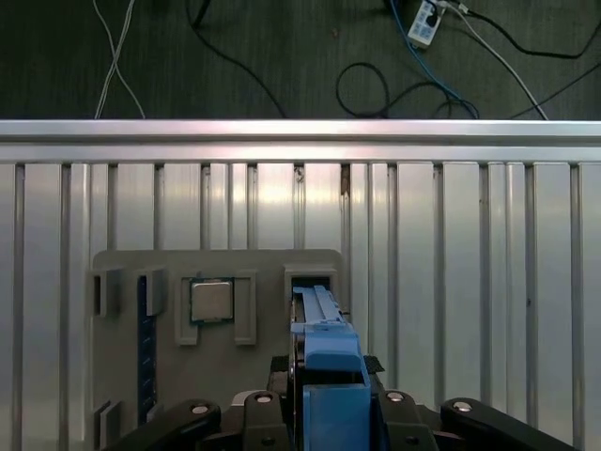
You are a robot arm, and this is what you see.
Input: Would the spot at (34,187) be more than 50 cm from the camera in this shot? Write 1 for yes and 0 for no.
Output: 0
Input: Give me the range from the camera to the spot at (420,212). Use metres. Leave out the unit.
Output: 0.321
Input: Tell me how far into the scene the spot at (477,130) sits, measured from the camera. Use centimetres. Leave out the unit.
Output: 31.9
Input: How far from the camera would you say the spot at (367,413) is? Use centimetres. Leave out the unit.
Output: 11.6
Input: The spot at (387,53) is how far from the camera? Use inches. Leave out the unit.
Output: 46.0
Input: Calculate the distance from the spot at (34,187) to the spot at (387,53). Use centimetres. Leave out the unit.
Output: 112.1
